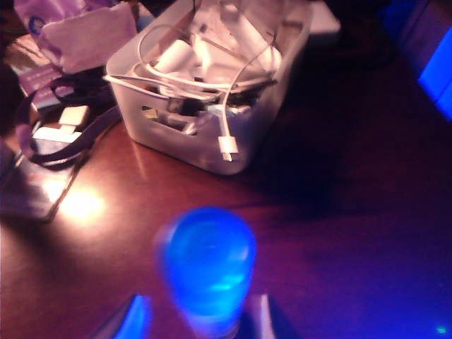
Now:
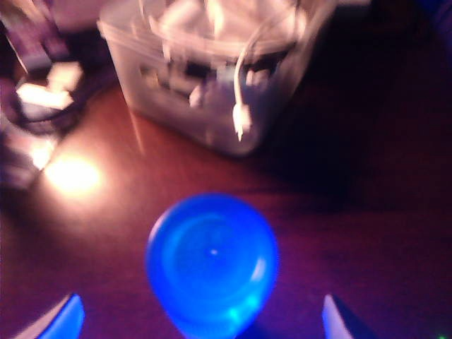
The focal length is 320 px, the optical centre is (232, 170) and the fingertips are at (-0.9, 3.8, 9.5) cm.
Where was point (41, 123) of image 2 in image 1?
[56, 161]
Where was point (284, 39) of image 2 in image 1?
[260, 78]
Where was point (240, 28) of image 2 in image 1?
[225, 67]
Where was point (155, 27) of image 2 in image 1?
[153, 75]
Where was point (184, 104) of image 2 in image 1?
[181, 136]
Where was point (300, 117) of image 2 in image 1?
[283, 138]
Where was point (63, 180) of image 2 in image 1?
[79, 208]
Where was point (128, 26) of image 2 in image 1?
[130, 74]
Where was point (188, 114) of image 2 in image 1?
[185, 144]
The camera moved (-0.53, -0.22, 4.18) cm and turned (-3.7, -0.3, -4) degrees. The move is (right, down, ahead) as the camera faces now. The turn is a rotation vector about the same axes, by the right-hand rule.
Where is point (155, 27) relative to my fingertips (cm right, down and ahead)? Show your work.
In image 1: (153, 75)
Lens distortion: small, but the point shifts too little to triangulate reliably
Depth by eye ≈ 28.1 cm
Right of the camera ≈ -6.7 cm
Down from the camera ≈ -12.4 cm
From the fingertips = (right, down, depth) - fingertips = (-6.7, -12.4, 28.1) - (-0.9, 3.8, 9.5) = (-5.8, -16.2, 18.6) cm
Would closing now pinch that exact spot? no
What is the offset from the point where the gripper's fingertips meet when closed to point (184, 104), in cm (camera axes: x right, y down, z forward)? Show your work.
In image 1: (181, 136)
Lens distortion: small
With the camera's turn undone = (181, 136) rotated by (3.7, 0.3, 4) degrees = (185, 112)
Shift in y = 112 - 104 = 8 px, too small to triangulate
Depth by eye ≈ 26.5 cm
Right of the camera = (x - centre x) · depth / focal length = (184 - 232) · 26.5 / 320 = -4.0 cm
Down from the camera = (y - centre y) · depth / focal length = (104 - 170) · 26.5 / 320 = -5.5 cm
From the fingertips = (right, down, depth) - fingertips = (-4.0, -5.5, 26.5) - (-0.9, 3.8, 9.5) = (-3.1, -9.3, 17.0) cm
Would closing now pinch that exact spot? no
